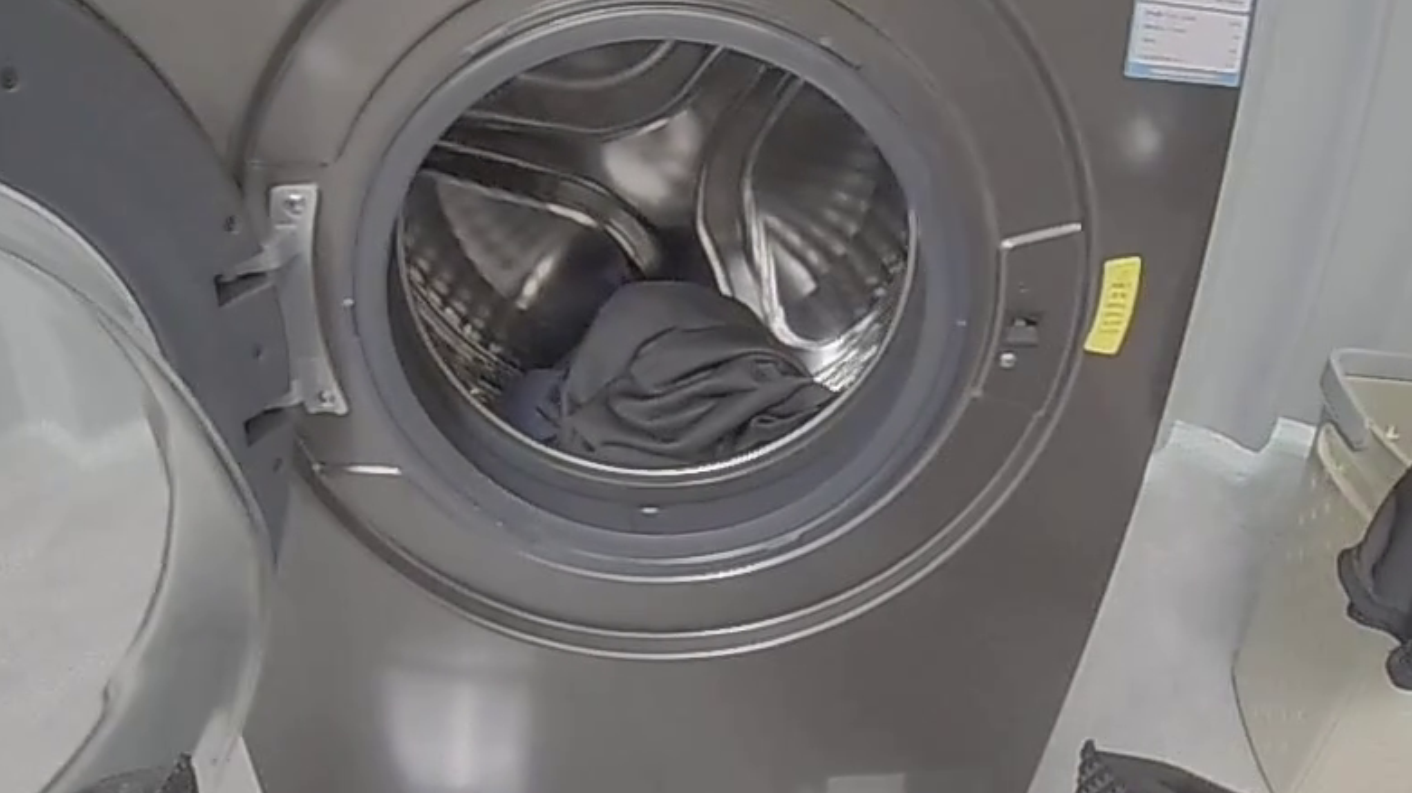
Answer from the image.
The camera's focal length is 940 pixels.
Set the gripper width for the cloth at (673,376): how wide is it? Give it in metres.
0.152 m

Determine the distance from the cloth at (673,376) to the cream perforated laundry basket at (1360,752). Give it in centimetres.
65.5 cm

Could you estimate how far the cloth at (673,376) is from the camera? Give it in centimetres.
64.7 cm

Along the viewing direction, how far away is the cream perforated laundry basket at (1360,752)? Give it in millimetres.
593 mm

